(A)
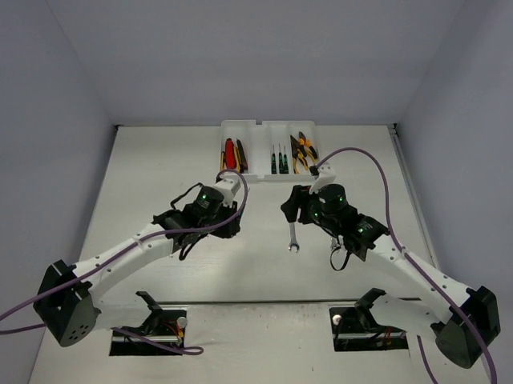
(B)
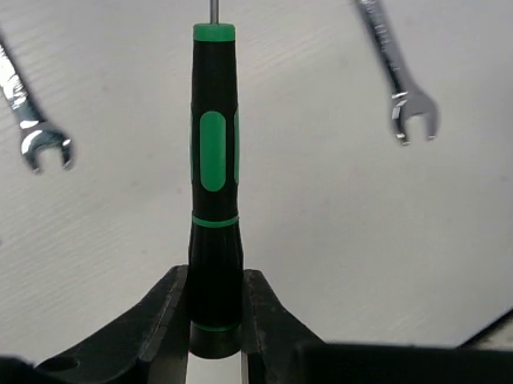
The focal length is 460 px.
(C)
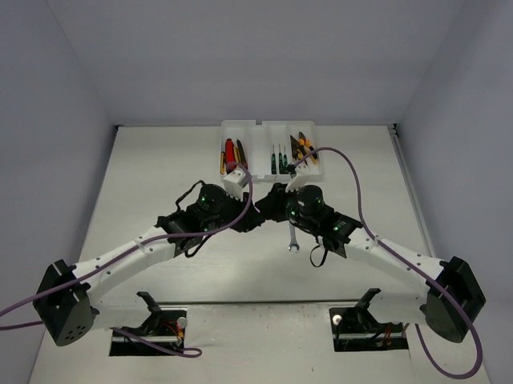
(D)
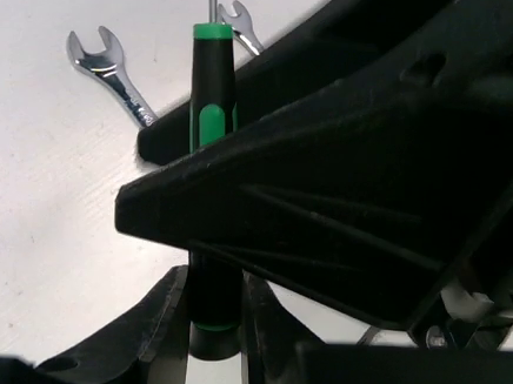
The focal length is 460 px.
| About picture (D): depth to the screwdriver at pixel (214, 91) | 0.117 metres |
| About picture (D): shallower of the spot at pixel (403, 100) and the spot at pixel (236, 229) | the spot at pixel (403, 100) |
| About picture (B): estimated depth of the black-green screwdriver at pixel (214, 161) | 0.116 metres |
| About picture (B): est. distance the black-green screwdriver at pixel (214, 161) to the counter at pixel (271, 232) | 0.160 metres |
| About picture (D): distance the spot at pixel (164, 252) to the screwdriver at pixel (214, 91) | 0.222 metres |
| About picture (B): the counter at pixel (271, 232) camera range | 0.272 metres |
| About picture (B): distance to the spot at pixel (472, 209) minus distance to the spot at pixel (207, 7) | 0.062 metres |
